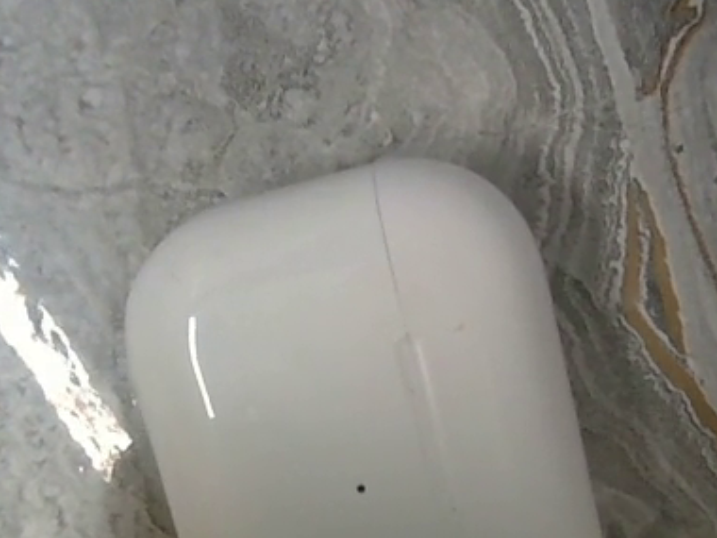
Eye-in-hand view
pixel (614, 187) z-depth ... 8.6 centimetres
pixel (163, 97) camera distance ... 9.1 centimetres
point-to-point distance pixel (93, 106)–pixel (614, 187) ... 6.3 centimetres
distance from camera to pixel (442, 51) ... 8.7 centimetres
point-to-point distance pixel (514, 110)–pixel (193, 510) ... 5.7 centimetres
